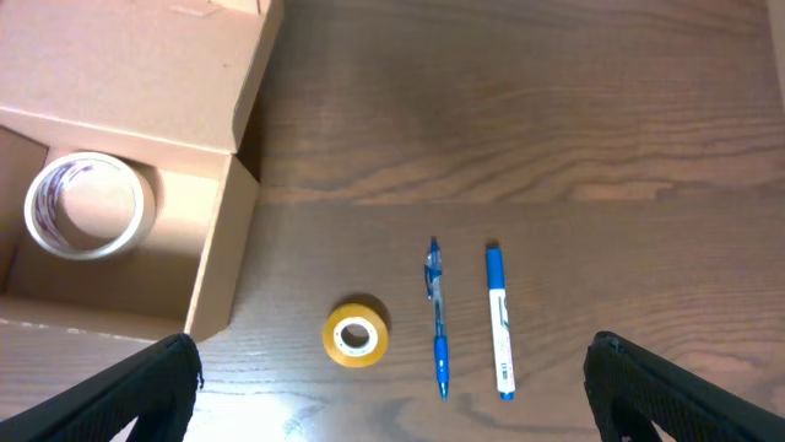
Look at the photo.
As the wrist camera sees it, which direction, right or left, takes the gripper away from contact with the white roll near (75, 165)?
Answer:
Right.
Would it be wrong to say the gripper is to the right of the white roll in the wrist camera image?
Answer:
No.
